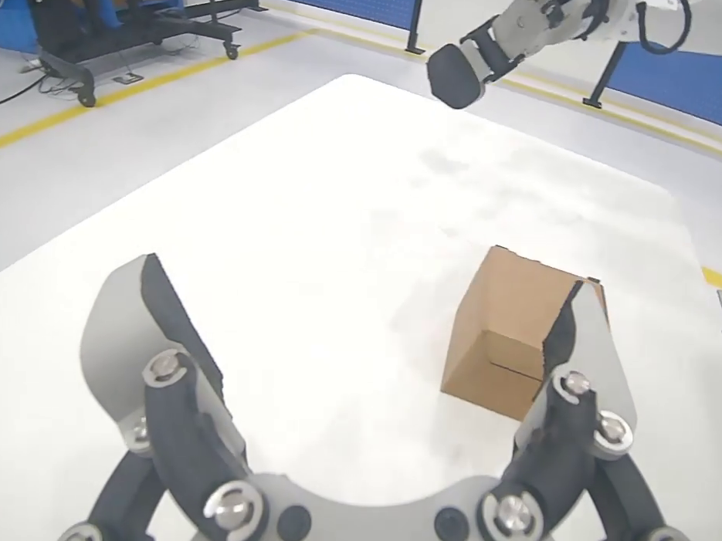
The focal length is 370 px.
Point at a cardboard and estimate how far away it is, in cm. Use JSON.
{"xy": [512, 302], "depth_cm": 23.2}
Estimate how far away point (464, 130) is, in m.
0.590
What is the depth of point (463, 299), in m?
0.314
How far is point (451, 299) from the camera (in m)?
0.333
